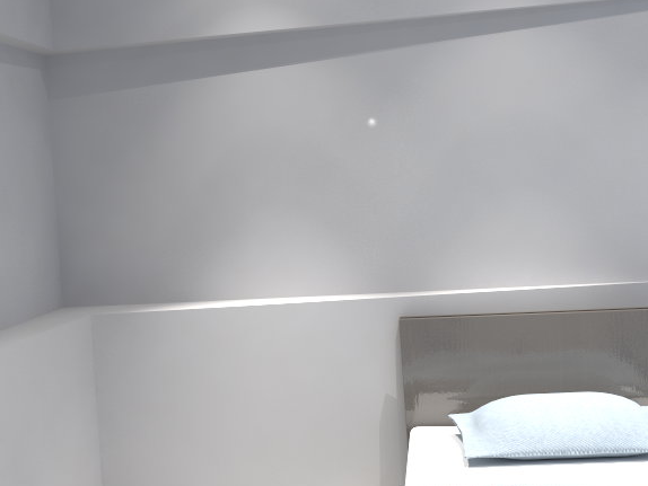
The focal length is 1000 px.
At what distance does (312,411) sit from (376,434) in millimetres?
267

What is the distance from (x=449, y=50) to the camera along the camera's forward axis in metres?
4.03

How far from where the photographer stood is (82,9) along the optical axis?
13.4ft

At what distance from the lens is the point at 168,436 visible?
4024 millimetres

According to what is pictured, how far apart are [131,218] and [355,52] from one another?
1174 millimetres

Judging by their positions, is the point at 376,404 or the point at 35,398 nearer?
the point at 35,398

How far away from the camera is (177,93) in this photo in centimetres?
417

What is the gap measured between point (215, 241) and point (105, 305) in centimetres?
56

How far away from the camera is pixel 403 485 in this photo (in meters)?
4.04

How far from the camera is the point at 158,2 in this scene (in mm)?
4047

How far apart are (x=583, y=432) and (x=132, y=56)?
231cm

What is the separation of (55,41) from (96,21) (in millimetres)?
194

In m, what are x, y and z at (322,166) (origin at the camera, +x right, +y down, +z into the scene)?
(-0.01, -0.32, 4.12)

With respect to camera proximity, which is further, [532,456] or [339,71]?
[339,71]

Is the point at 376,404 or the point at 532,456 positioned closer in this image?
the point at 532,456

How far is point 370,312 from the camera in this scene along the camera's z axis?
399 cm

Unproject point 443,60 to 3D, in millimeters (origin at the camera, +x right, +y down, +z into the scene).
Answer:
(477, -735, 4039)

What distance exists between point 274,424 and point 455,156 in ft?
4.23

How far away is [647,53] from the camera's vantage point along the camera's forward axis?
13.0 feet

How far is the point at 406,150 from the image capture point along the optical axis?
4082mm

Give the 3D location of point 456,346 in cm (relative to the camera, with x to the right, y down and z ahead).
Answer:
(50, 39, 389)
